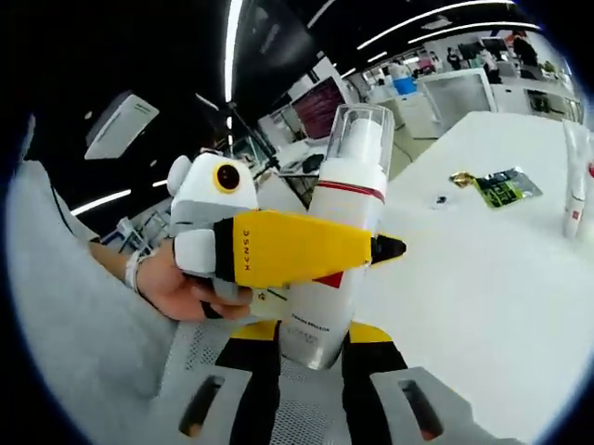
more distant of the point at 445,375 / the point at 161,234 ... the point at 161,234
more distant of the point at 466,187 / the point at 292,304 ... the point at 466,187
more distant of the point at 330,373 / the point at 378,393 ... the point at 330,373
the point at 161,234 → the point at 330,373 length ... 5580 millimeters
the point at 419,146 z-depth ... 2210 millimeters
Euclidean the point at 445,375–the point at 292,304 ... 217 millimeters
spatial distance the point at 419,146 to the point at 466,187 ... 2477 millimeters
